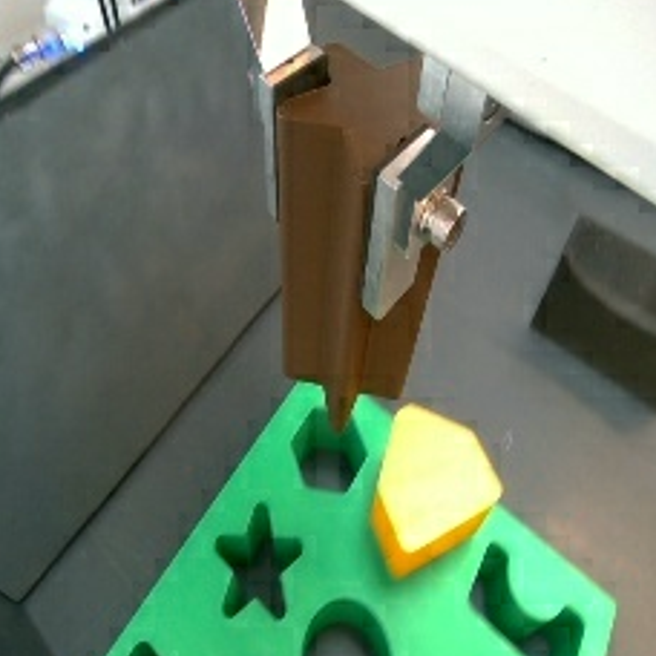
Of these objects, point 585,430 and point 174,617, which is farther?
point 585,430

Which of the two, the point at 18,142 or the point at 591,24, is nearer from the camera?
the point at 591,24

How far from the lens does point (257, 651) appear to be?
25.8 cm

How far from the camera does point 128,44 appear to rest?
359 mm

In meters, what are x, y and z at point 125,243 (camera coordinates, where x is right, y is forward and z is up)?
(-0.162, 0.353, 0.051)

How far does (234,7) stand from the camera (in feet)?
1.372

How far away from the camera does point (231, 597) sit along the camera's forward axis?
0.282 meters

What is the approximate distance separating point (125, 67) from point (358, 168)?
0.321 meters

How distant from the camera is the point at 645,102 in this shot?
0.205 feet

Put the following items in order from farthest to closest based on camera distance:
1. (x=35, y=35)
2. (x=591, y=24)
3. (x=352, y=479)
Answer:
(x=35, y=35) → (x=352, y=479) → (x=591, y=24)

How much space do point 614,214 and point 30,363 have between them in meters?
0.591

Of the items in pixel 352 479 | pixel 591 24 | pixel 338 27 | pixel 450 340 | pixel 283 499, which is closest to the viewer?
pixel 591 24

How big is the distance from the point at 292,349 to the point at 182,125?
0.909 ft

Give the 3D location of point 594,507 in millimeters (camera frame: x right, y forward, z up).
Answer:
(210, 361, -106)

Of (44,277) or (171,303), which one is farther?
(171,303)

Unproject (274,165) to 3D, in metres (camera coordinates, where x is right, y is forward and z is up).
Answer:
(-0.017, 0.139, 0.038)

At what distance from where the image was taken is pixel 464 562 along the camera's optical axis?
0.287 meters

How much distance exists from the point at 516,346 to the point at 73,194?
15.50 inches

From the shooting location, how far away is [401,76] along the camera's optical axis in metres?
0.143

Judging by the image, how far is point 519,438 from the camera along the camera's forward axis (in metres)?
0.387

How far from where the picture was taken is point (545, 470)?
0.374 metres

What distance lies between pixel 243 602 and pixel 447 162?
27.7cm

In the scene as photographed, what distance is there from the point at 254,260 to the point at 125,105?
14.7 cm
